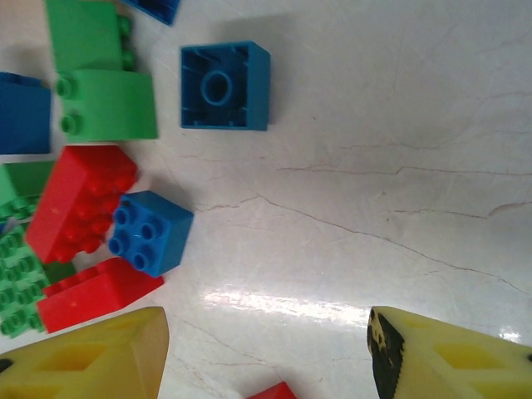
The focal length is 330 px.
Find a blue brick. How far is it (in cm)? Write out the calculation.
Location: (224, 76)
Edge pixels: (181, 86), (269, 86)
Size in the image = 269 − 181 = 88 px
Actual size ≈ 3.6 cm
Distance from the camera = focal length × actual size / size in the image = 330 × 3.6 / 88 = 13.5 cm
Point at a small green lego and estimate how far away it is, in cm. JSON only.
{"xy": [22, 179], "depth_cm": 17.6}
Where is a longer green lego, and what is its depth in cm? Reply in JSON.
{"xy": [87, 31], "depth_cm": 14.7}
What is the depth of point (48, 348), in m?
0.07
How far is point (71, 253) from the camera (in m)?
0.17
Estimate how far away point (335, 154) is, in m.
0.14
